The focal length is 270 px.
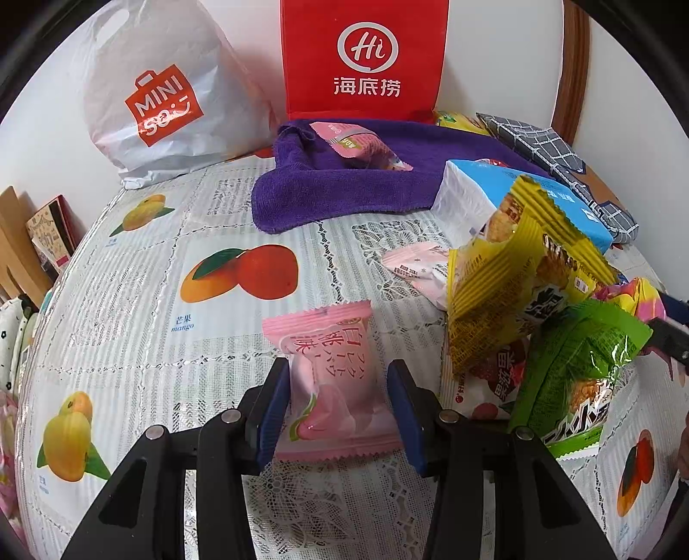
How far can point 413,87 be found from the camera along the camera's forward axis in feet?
0.93

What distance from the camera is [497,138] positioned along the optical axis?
0.35 metres

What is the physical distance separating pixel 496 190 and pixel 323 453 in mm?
178

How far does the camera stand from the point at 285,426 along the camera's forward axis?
99 mm

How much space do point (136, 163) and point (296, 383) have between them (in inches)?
14.36

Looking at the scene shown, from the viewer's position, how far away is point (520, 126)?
370mm

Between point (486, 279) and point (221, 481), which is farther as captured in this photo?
point (486, 279)

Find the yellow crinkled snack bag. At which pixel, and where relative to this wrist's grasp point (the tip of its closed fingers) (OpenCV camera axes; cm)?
(517, 276), offset (5.5, -4.2, -6.2)

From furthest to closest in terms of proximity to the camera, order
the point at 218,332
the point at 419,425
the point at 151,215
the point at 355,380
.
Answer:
the point at 151,215 → the point at 218,332 → the point at 355,380 → the point at 419,425

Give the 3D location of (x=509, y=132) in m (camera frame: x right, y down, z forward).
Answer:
(0.283, -0.277, 0.308)

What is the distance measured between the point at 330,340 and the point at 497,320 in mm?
71

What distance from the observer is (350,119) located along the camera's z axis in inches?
12.44

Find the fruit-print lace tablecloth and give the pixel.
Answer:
(142, 302)

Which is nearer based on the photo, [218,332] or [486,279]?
[486,279]

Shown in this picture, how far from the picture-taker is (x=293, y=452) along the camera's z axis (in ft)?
0.31

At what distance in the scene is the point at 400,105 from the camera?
30.7 centimetres

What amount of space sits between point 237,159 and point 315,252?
0.765 feet

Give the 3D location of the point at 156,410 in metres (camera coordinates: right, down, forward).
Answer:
(-0.096, 0.058, 0.106)

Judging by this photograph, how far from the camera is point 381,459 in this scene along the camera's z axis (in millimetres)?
97
